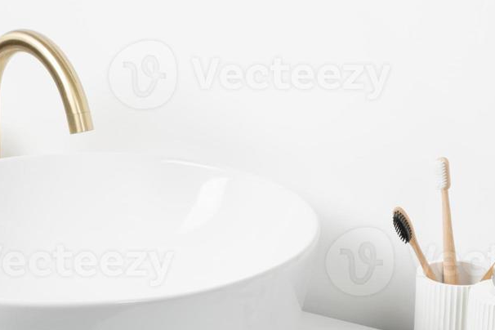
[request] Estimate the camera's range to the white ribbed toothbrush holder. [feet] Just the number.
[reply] 5.3
